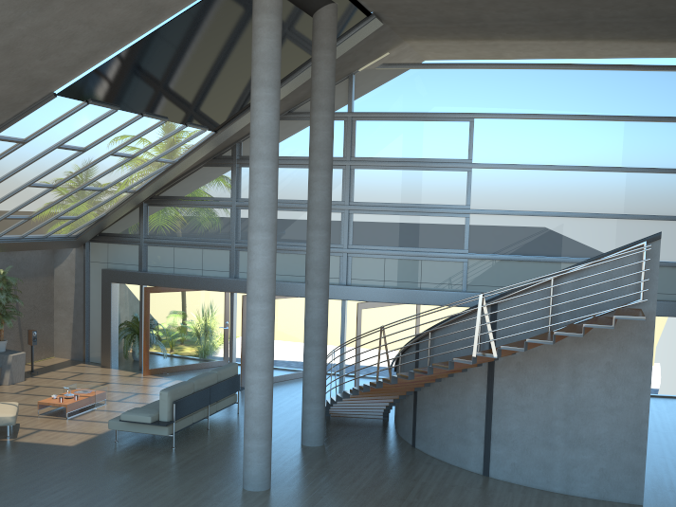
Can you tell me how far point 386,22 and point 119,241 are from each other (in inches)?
325

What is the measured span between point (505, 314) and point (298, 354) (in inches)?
311

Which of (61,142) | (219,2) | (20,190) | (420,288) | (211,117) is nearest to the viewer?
(219,2)

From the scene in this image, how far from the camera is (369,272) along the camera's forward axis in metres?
17.1

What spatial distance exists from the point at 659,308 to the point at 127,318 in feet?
42.8

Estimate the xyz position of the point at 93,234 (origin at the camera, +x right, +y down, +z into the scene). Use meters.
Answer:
(-5.59, -0.43, 19.46)

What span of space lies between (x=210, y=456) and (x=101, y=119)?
5.47 metres

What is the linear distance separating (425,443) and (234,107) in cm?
703

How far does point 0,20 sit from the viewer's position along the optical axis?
9473 mm

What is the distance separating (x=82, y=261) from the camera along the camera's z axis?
790 inches

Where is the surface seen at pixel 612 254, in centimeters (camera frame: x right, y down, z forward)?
(357, 1, 1085)

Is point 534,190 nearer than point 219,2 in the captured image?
No

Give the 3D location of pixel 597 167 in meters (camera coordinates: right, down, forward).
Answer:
(4.98, -1.65, 16.07)

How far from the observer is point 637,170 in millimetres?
15979

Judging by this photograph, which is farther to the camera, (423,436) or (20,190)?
(20,190)

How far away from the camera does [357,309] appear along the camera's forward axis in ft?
54.7

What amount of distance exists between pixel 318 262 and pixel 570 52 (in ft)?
24.8

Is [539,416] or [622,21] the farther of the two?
[622,21]

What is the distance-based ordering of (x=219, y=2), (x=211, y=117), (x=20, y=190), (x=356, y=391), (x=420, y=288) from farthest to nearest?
(x=420, y=288) > (x=211, y=117) > (x=20, y=190) > (x=356, y=391) > (x=219, y=2)

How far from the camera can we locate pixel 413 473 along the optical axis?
1209cm

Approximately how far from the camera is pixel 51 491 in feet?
35.9

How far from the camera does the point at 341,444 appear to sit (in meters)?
13.5

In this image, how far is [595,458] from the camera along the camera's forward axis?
1111 cm
